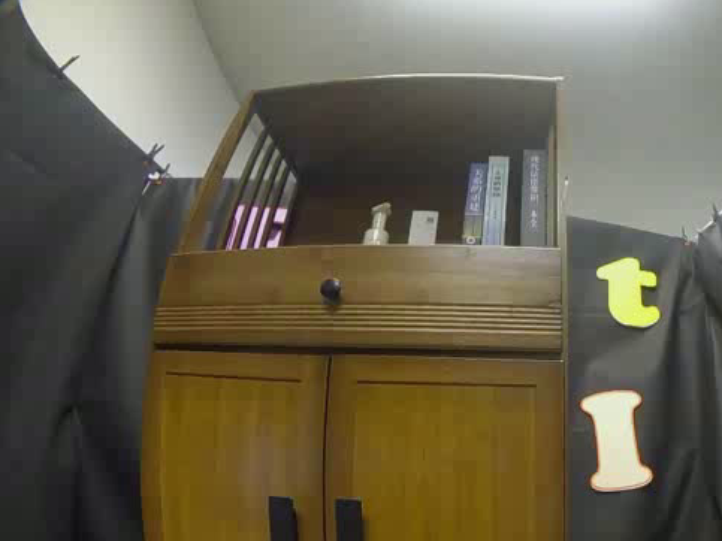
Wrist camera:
Which is the more distant of the surface at (520, 446) and the surface at (432, 47)? Answer in a sentence.
Of the two, the surface at (520, 446) and the surface at (432, 47), the farther is the surface at (432, 47).
Which is the more distant of the surface at (682, 335) and the surface at (210, 420)? Answer in a sentence.
Of the two, the surface at (682, 335) and the surface at (210, 420), the farther is the surface at (682, 335).
Which is the more distant of the surface at (485, 461) and the surface at (580, 313)? Answer in a sentence.
Of the two, the surface at (485, 461) and the surface at (580, 313), the farther is the surface at (580, 313).
what's the real distance the surface at (520, 446) to the surface at (485, 461)
(Unit: cm) A rough figure will do. Answer in a sentence.
The 3D distance between the surface at (520, 446) and the surface at (485, 461) comes to 4 cm.
